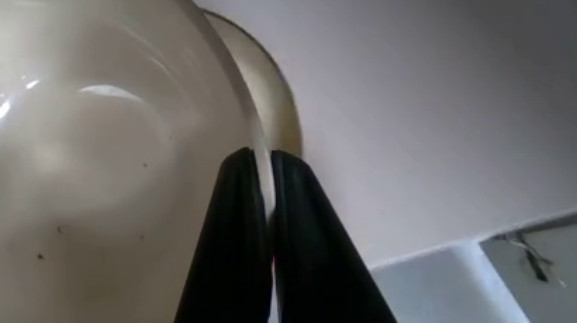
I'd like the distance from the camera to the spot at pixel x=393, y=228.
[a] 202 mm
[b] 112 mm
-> [a] 202 mm
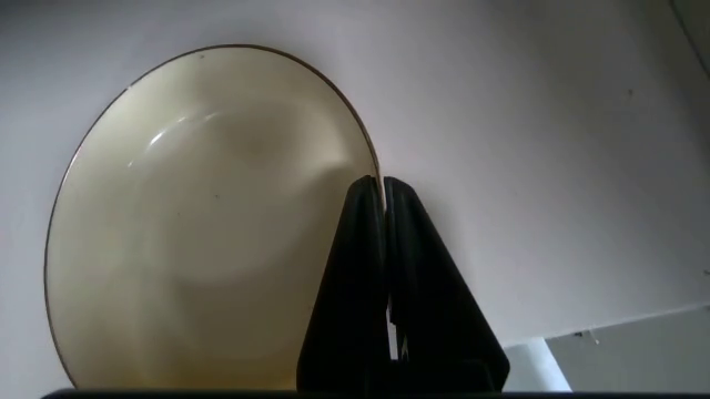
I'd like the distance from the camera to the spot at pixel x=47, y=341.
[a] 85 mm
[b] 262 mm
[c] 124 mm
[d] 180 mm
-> [d] 180 mm
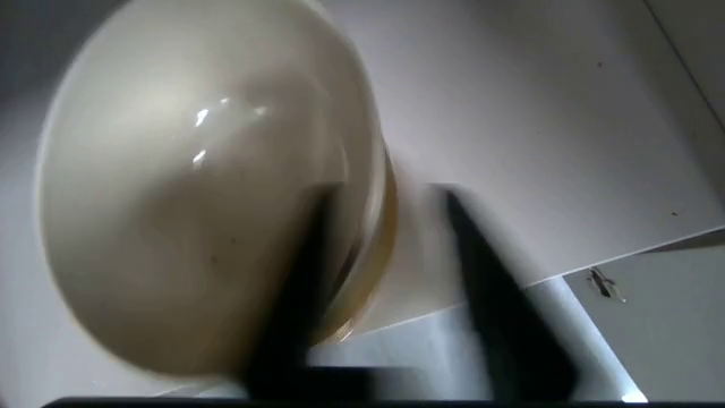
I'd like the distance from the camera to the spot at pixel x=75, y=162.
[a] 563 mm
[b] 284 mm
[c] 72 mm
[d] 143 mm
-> [d] 143 mm
